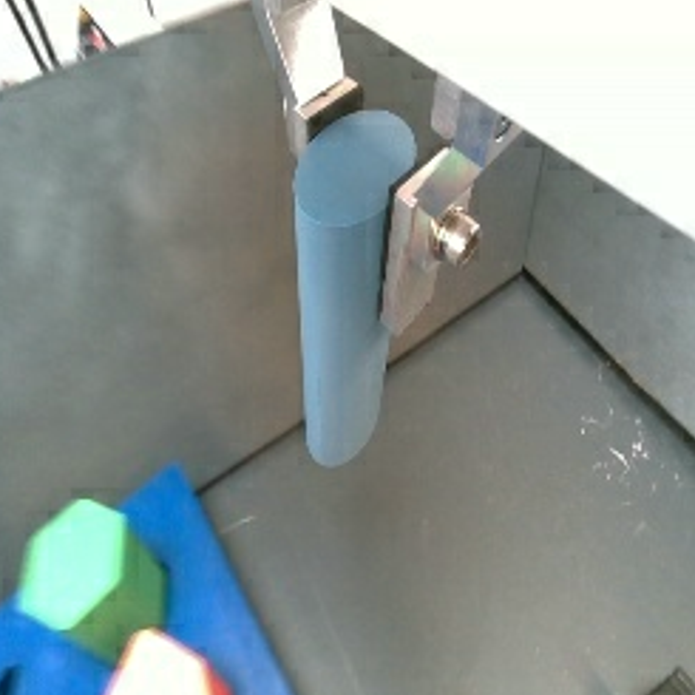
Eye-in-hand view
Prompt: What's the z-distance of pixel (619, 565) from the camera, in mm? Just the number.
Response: 268

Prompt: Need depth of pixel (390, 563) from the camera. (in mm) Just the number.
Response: 272

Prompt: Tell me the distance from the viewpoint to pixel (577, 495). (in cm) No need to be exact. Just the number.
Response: 29

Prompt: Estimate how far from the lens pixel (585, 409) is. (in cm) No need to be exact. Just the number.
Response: 32

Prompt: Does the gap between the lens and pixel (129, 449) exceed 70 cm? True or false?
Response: false

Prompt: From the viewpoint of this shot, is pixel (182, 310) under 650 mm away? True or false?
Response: true

